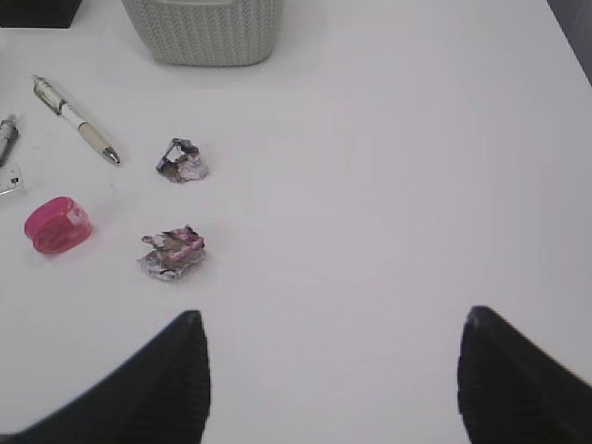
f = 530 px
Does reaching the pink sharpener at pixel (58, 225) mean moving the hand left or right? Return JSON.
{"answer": "left"}

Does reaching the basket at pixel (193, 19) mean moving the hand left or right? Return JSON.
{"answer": "left"}

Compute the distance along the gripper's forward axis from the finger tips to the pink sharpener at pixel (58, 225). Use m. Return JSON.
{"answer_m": 0.238}

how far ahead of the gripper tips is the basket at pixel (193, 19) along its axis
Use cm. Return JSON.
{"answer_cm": 40.4}

